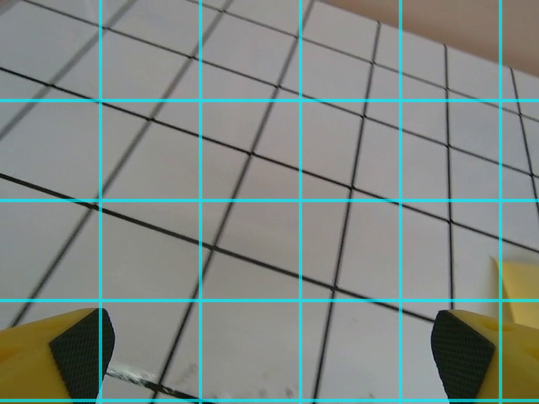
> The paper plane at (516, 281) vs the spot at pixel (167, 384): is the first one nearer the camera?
nope
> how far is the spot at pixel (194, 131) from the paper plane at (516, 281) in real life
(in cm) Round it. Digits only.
32
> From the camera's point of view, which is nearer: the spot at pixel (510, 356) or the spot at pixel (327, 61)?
spot at pixel (510, 356)
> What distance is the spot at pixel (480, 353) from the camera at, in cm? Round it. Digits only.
7
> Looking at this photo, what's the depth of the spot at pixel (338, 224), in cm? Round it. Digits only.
29
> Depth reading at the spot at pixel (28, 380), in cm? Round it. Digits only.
6
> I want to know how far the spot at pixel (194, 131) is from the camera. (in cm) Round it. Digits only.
31
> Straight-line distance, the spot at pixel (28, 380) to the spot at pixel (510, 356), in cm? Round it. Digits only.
9
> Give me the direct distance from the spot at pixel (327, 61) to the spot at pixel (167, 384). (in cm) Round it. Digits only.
37
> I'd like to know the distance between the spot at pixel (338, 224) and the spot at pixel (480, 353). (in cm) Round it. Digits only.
22
